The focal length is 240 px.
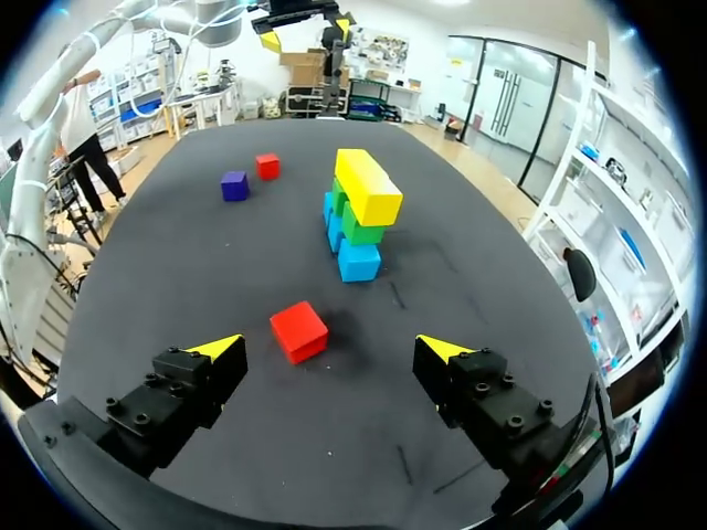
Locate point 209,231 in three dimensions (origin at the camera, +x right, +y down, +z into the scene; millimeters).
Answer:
(-152, -31, 246)

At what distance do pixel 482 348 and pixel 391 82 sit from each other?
4840mm

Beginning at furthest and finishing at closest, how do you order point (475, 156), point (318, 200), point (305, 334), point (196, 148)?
point (475, 156)
point (196, 148)
point (318, 200)
point (305, 334)

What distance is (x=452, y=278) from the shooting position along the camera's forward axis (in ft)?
0.772

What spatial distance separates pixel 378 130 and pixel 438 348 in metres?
0.645

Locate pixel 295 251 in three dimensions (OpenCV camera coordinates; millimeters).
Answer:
(-44, -6, 239)

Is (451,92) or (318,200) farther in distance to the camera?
(451,92)

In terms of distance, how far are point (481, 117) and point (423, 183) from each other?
13.762 feet

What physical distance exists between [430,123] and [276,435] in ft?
16.919

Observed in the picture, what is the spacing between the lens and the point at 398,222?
0.293 meters

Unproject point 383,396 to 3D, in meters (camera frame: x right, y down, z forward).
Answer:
(0.033, 0.103, 0.147)

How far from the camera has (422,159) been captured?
18.64 inches

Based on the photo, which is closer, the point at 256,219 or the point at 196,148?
the point at 256,219

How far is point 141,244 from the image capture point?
0.218m

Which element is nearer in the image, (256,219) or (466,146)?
(256,219)

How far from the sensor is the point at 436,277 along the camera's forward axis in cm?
23.4

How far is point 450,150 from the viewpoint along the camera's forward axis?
2992 mm

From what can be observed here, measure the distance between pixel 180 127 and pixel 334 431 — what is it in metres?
4.478

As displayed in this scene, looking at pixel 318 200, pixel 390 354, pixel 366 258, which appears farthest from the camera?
pixel 318 200

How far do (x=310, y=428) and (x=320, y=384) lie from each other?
35mm

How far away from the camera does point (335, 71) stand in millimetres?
1813

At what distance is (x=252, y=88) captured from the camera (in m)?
3.031

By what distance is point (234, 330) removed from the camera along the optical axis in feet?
0.560
